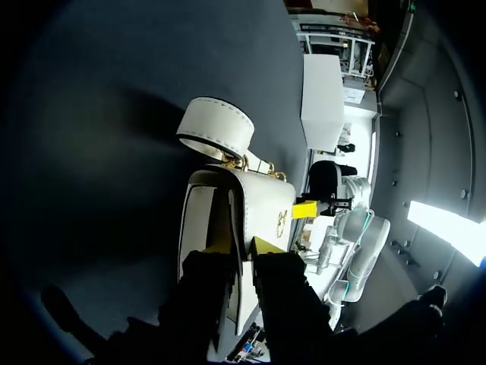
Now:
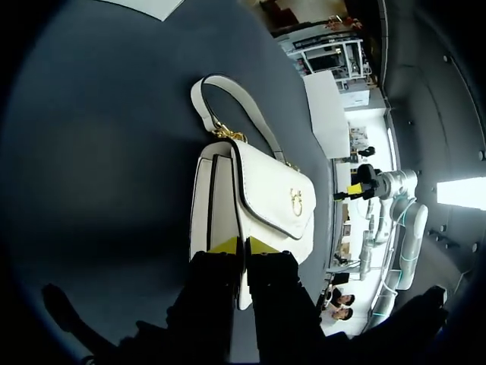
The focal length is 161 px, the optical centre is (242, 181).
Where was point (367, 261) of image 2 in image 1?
[327, 257]
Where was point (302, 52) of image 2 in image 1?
[307, 35]
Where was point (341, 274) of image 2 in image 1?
hidden
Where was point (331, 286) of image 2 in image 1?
hidden
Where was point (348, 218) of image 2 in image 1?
hidden
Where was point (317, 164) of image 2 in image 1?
[296, 155]
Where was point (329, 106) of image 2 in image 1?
[327, 94]
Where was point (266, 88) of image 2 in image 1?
[254, 47]
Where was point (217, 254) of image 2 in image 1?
on the gripper
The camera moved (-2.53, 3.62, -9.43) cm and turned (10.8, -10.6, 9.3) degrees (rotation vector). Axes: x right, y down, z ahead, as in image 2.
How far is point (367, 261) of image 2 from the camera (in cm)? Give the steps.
In image 1: (327, 257)
Lens distortion: too large to triangulate
Estimated depth ≈ 132.3 cm
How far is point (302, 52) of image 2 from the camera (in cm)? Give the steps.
In image 1: (307, 35)
Lens distortion: too large to triangulate
Estimated depth ≈ 216.3 cm
